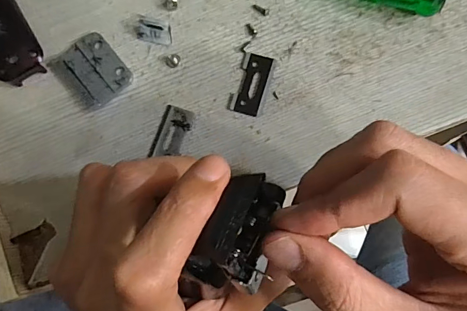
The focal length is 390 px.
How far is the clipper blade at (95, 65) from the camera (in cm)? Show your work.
Edge pixels: (74, 41), (117, 97)
Physical size ~ 4.7 cm
Apparent size = sqrt((117 - 74)**2 + (97 - 41)**2) = 71 px
Distance = focal length * physical size / apparent size = 390 * 4.7 / 71 = 25.8 cm
